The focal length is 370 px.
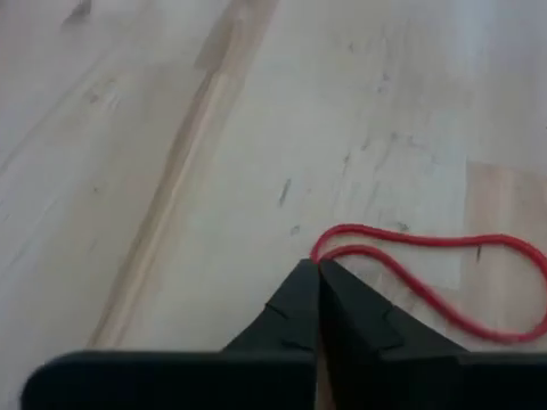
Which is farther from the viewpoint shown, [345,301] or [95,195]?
[95,195]

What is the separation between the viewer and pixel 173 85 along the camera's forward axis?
14.0 centimetres

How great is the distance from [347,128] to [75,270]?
0.096 meters

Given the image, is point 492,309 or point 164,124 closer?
point 492,309

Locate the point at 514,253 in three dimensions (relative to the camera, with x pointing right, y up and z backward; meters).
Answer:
(0.071, -0.014, -0.105)

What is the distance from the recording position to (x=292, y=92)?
5.25 inches

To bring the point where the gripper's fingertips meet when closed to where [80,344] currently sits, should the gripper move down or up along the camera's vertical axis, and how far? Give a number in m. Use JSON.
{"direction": "down", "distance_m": 0.018}

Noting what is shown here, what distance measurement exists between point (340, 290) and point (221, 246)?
0.042 m

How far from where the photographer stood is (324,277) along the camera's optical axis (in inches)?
3.59

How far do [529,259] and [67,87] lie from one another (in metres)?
0.168

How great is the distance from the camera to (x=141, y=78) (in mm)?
142

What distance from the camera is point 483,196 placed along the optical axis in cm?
11.3

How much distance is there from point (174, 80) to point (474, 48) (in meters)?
0.117

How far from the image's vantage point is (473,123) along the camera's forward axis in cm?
12.6

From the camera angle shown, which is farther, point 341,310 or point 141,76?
point 141,76

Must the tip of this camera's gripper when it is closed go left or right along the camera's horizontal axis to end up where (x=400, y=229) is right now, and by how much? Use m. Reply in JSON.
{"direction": "right", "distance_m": 0.025}

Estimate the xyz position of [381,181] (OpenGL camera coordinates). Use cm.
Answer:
(3.4, 0.7, -11.6)

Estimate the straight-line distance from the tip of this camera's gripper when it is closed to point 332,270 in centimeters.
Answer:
1.4

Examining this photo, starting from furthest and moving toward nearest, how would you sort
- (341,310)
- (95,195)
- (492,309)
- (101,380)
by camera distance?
(95,195) > (492,309) > (341,310) > (101,380)

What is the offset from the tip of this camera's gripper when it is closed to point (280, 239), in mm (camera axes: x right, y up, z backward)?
(-11, 10, 0)

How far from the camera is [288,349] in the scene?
58 mm

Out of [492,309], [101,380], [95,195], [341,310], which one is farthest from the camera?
[95,195]

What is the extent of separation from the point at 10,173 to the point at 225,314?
8.9 cm

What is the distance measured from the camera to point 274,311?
0.071 metres

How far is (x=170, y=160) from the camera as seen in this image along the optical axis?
0.126m

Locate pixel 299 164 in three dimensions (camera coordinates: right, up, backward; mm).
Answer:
(8, 13, -120)
